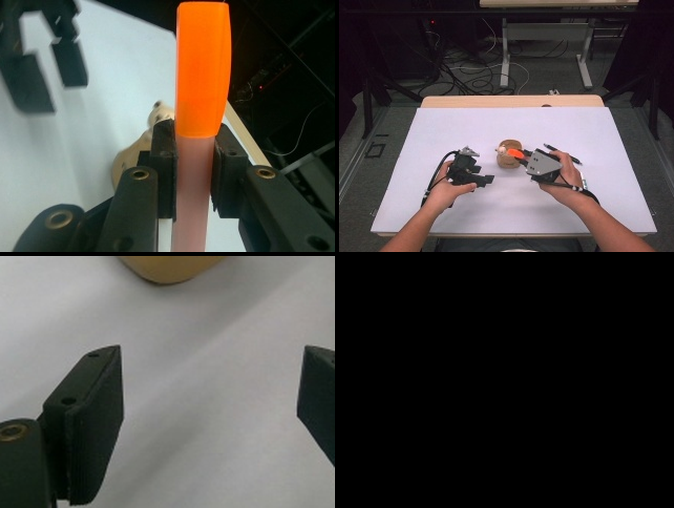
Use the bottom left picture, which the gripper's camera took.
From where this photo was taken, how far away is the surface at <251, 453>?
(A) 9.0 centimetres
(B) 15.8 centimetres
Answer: (B)
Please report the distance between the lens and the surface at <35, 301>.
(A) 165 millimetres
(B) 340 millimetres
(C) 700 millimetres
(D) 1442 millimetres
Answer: (A)
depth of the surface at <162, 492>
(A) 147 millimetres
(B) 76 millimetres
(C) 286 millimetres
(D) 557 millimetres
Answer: (A)
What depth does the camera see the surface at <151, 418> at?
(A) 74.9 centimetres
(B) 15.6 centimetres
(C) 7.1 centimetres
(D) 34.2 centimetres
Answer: (B)
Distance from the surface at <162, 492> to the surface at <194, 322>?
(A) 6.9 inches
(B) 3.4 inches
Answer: (B)
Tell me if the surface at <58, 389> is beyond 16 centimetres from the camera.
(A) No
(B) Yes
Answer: (A)
